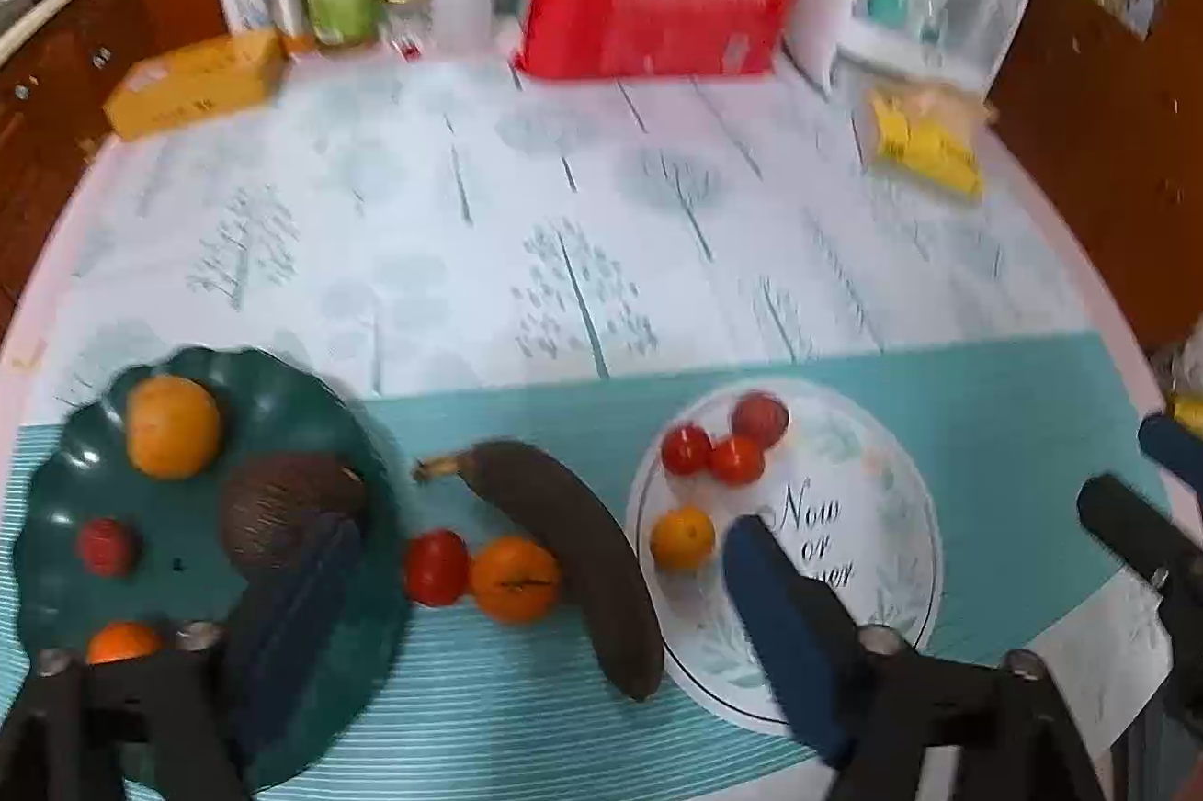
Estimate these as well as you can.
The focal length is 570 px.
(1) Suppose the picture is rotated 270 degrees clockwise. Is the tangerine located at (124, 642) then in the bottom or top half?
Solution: bottom
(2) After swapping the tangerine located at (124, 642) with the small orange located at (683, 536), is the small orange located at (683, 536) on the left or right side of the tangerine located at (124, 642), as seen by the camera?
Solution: left
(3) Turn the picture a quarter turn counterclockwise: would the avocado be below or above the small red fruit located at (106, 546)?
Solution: above
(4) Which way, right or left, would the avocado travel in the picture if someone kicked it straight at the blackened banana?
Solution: right
